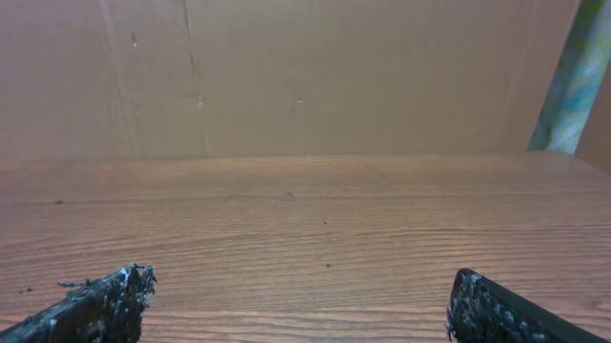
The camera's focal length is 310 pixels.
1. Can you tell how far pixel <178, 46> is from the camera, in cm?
54.7 centimetres.
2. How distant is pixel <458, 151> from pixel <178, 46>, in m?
0.580 metres.
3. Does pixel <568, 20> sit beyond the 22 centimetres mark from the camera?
Yes.
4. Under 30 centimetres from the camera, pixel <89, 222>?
No.
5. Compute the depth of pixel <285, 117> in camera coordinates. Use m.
0.604 metres.
